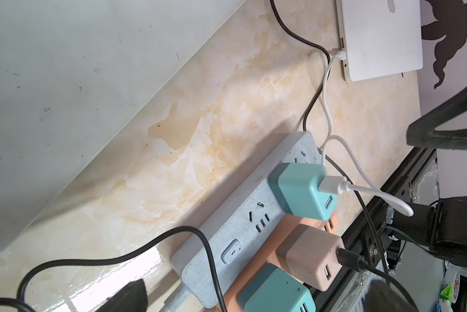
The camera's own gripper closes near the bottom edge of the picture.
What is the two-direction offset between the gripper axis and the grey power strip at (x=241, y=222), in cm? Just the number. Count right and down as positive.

-0.8, 3.6

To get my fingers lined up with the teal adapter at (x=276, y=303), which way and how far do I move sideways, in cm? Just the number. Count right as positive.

1.9

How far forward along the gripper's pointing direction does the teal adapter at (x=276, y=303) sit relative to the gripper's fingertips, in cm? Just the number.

4.8

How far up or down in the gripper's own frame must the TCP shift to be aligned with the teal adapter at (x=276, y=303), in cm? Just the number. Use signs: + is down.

7.3

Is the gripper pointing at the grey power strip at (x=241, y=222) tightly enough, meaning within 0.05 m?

yes

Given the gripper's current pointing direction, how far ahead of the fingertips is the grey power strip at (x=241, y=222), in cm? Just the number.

8.7

